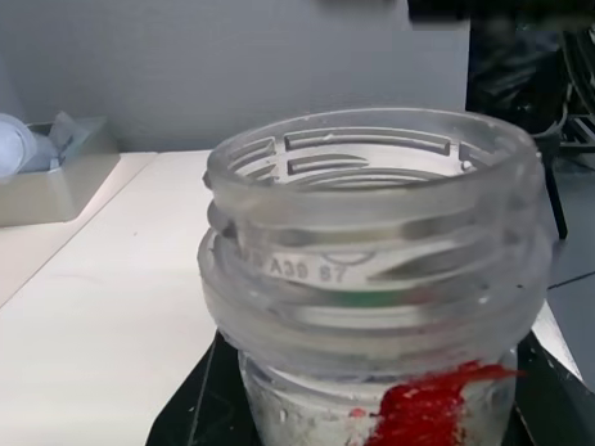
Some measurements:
From the camera, how far is the surface at column 215, row 357? Reply in plain English. -> It's 7cm away.
please estimate depth for the surface at column 562, row 382
Reply in plain English. -> About 6cm.
How far is the surface at column 12, row 138 from where the picture was taken? Reply in plain English. -> Estimated at 47cm.
Compute the norm of the vector from the surface at column 211, row 405 to the surface at column 562, row 382. Reply in plain English. -> 5cm
Work out how far the surface at column 62, row 140 is from the camera's viewpoint. Reply in plain English. -> That's 62cm.
Who's closer to the camera, the surface at column 211, row 405 or the surface at column 44, row 231? Reply in plain English. -> The surface at column 211, row 405 is in front.
